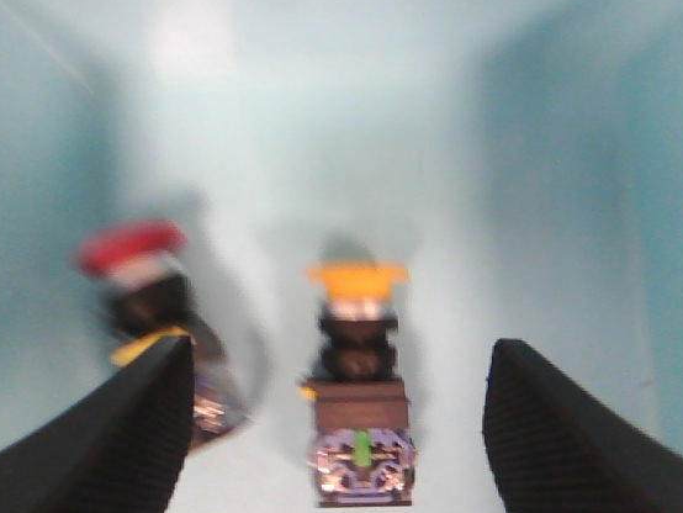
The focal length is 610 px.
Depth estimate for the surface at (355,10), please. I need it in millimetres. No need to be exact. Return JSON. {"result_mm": 213}
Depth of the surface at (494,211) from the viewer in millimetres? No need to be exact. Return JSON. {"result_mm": 245}
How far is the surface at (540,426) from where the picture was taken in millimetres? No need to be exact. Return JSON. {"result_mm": 93}
